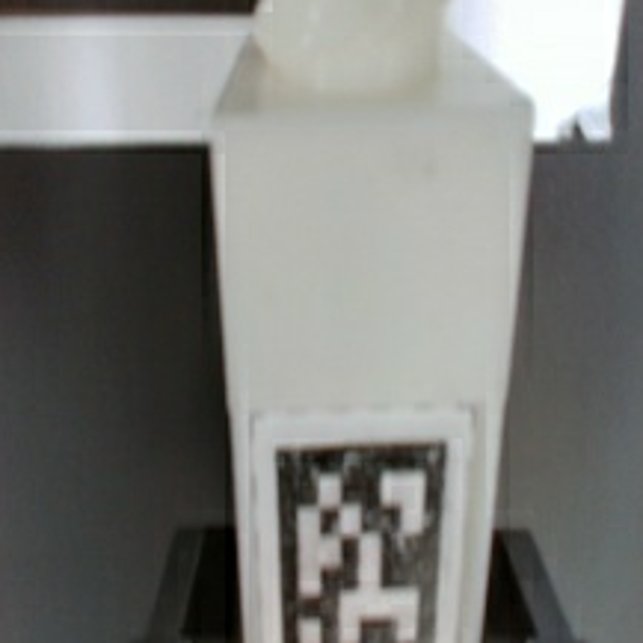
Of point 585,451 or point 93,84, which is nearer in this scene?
point 93,84

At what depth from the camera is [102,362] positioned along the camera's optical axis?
0.086m

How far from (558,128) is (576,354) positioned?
0.085 ft

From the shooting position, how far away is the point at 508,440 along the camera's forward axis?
94 millimetres

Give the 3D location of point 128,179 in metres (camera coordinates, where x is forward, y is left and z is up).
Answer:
(0.077, 0.032, 0.013)

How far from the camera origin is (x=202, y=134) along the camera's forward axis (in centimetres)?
7.5

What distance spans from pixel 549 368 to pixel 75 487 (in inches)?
3.66

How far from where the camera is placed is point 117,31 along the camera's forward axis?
7.1 centimetres

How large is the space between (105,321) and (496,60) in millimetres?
71

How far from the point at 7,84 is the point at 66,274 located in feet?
0.062

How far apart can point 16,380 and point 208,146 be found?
0.146 ft

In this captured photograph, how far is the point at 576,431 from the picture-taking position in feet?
0.308

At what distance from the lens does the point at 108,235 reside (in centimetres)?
8.0

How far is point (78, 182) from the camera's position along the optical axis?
7.7cm

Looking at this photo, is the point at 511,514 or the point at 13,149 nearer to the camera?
the point at 13,149

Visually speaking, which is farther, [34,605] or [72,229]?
[34,605]

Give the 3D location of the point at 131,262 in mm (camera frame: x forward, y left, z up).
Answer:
(81, 33, 6)

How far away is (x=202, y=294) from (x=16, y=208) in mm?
31

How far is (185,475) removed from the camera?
93mm

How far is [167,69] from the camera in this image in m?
0.073

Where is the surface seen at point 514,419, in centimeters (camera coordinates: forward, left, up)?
(9.3, -3.8, -1.1)
